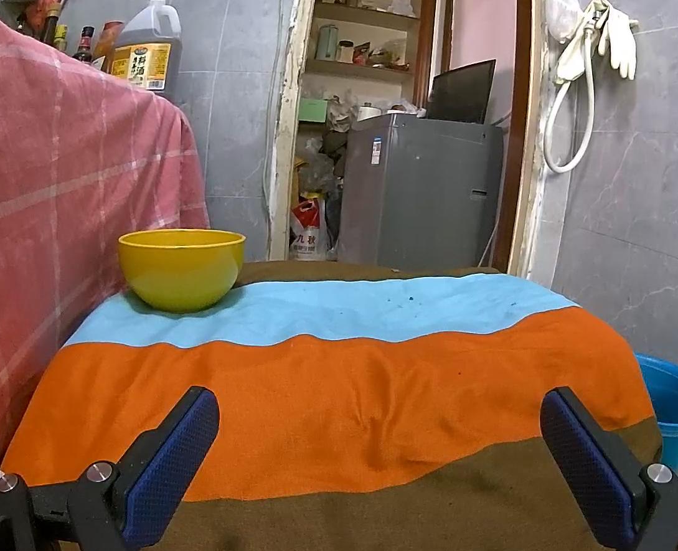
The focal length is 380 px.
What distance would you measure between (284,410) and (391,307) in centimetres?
20.3

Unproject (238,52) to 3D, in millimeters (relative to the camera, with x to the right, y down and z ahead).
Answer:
(-238, -503, 741)

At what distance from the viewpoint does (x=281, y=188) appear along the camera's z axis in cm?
85.6

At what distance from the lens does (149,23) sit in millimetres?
522

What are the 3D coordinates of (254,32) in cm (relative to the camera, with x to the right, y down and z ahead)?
(-20.7, -55.3, 73.4)

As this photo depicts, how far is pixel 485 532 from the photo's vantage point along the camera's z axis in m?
0.134

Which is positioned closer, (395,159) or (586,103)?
(586,103)

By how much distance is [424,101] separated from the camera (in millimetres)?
1924

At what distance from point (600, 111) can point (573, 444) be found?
1.088 metres

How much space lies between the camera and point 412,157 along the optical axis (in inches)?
48.84

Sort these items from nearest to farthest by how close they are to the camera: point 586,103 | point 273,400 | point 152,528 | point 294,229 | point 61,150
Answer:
point 152,528 → point 273,400 → point 61,150 → point 586,103 → point 294,229

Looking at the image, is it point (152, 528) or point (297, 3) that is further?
point (297, 3)

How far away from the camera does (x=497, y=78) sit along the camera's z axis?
4.206 feet

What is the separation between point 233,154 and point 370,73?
1.531 meters

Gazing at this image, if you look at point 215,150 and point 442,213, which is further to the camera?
point 442,213

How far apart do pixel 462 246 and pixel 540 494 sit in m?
1.298

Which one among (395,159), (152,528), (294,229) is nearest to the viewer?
(152,528)

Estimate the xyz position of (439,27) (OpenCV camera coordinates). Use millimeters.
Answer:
(544, -1433, 1807)

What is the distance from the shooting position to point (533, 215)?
98.5cm

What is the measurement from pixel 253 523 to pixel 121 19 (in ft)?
3.324

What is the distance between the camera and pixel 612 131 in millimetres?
763

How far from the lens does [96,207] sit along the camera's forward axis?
32.3 cm

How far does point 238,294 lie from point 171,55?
1.610ft
